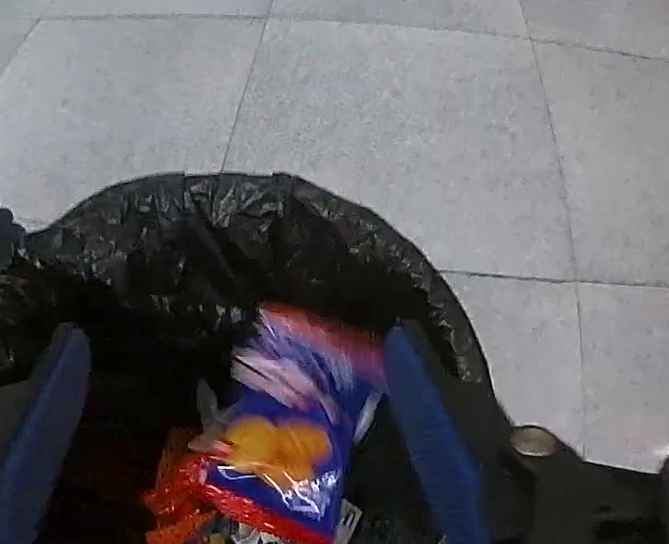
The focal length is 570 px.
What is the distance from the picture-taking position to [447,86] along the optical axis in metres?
0.868

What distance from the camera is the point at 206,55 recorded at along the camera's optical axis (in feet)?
2.968

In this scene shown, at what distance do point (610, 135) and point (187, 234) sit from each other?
2.409 ft

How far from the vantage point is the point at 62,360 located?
94 mm

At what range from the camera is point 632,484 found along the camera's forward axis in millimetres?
74

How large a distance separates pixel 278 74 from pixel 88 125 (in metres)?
0.323

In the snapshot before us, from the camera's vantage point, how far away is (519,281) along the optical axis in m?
0.700

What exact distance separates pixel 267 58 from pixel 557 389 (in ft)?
2.228

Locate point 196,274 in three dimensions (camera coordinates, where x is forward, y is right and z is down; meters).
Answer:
(0.388, -0.096, 0.002)

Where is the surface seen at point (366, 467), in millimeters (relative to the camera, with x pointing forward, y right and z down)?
(444, 30, 160)

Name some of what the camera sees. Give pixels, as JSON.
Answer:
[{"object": "blue snack bag", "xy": [291, 431]}]

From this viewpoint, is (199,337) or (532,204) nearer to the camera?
(199,337)

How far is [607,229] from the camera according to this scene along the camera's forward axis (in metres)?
0.738

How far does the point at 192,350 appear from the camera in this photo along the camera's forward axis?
16.54 inches

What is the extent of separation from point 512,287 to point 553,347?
9.4 cm

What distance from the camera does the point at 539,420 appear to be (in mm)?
609

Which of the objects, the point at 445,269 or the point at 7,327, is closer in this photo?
the point at 7,327

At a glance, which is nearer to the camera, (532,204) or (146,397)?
(146,397)
